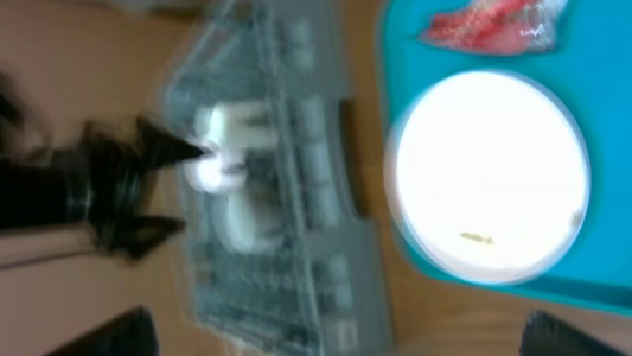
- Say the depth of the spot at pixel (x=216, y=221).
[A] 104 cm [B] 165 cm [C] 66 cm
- [C] 66 cm
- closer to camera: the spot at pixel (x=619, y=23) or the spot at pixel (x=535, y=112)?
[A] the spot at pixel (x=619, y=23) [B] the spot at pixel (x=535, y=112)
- [A] the spot at pixel (x=619, y=23)
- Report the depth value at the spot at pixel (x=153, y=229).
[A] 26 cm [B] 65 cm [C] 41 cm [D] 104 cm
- [C] 41 cm
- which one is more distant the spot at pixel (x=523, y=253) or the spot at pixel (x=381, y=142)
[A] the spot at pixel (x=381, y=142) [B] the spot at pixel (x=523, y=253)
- [A] the spot at pixel (x=381, y=142)
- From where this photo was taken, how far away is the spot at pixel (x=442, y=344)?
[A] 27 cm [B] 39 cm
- [B] 39 cm
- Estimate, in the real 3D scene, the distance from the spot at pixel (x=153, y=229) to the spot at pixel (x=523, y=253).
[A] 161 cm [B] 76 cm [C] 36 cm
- [C] 36 cm
